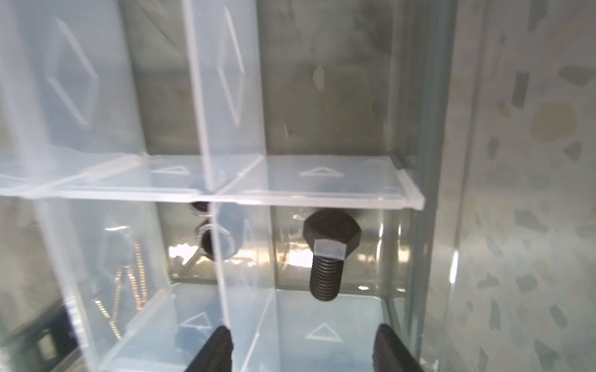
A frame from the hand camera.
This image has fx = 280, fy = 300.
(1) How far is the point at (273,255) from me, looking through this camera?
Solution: roughly 15.8 cm
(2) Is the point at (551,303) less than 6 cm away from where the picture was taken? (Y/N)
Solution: N
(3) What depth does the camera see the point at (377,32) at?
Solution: roughly 11.7 cm
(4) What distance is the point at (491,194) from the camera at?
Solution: roughly 12.9 cm
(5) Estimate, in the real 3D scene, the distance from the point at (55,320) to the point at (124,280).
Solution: roughly 6.8 cm
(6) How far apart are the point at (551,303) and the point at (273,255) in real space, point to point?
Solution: roughly 14.4 cm
